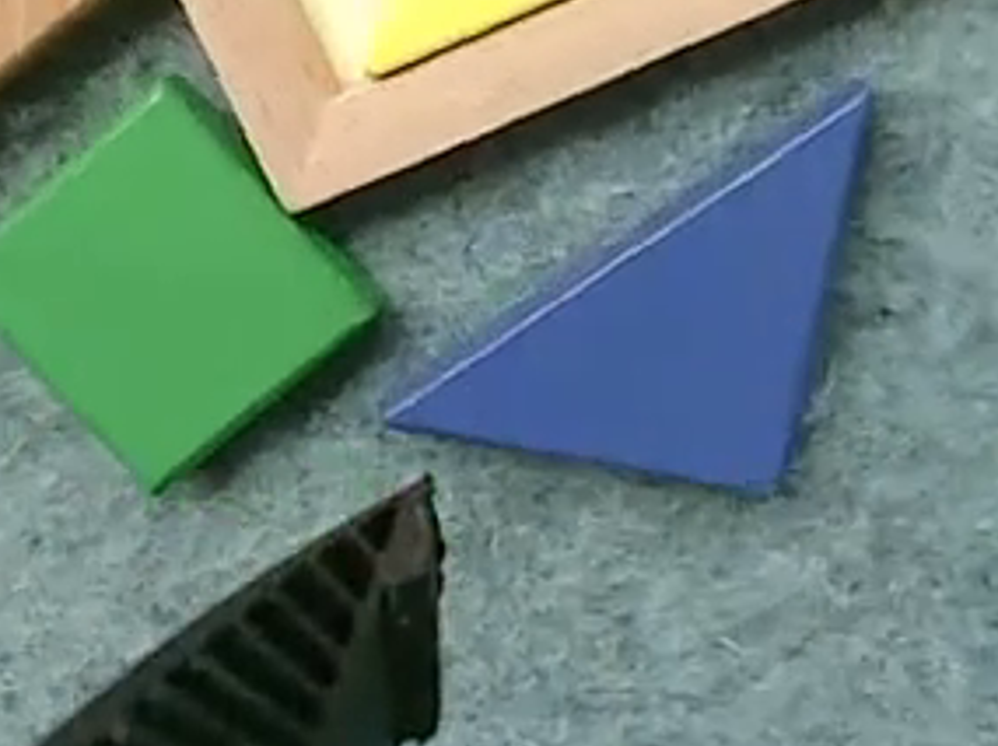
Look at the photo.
> Please say which way the green square must be moved horizontally for it to be centred in this photo. Answer in JSON.
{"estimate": "right"}
> Based on the photo, is the green square narrow enough to grip with fingers that open to 0.01m? Answer in JSON.
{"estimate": false}
> The location of the dark blue triangle at pixel x=677, y=320: how do I move the green square at pixel x=162, y=274 there, using the camera's left/right, up/down and forward/back? [m] Positive means right and down and forward. Answer in JSON.
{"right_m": 0.057, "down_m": 0.005, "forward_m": -0.004}
